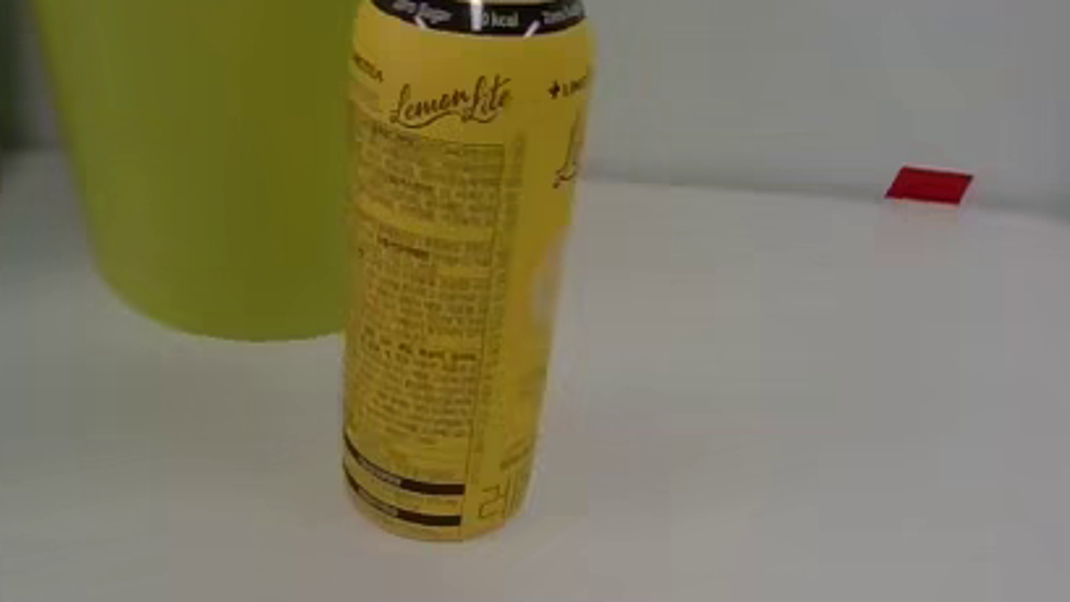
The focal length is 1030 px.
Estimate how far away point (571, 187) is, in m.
0.274
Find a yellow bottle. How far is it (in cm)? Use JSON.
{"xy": [469, 87], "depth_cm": 24.2}
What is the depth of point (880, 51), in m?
0.525
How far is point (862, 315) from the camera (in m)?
0.476
